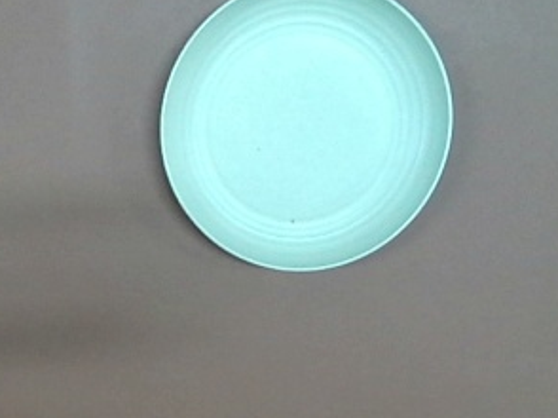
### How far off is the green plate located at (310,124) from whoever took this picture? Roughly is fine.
approx. 24 inches

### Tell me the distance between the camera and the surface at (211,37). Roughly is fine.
approx. 23 inches

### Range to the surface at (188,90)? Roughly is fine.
approx. 23 inches

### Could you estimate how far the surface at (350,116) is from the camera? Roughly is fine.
approx. 24 inches

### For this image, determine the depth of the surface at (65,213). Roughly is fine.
approx. 24 inches

